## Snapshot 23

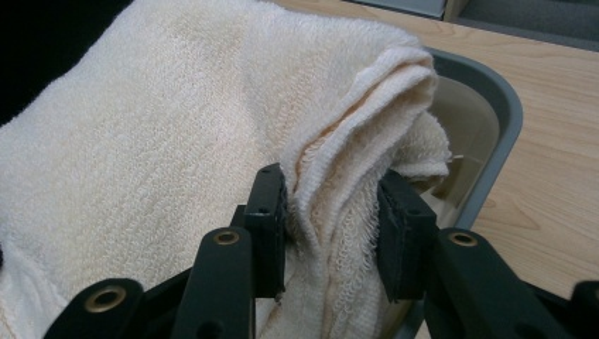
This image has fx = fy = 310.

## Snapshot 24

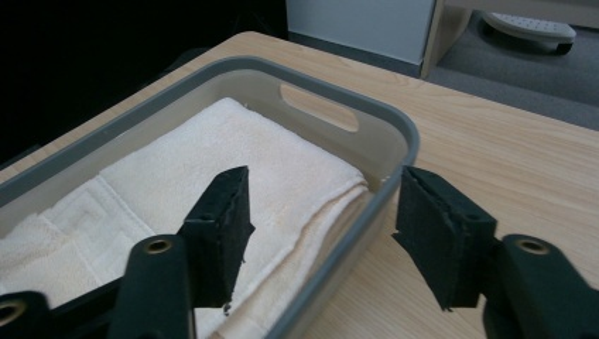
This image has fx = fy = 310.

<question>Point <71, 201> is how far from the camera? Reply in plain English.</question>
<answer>Point <71, 201> sits about 8.3 inches away.</answer>
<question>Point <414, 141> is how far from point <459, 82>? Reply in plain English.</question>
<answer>Around 52.2 inches.</answer>
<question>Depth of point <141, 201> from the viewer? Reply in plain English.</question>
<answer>Estimated at 8.2 inches.</answer>
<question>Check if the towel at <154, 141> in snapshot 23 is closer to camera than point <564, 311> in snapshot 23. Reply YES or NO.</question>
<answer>NO.</answer>
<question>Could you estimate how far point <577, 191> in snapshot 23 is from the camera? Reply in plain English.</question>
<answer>It's roughly 7.4 inches from the lens.</answer>
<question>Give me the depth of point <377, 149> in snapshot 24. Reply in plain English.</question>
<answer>8.9 inches, roughly.</answer>
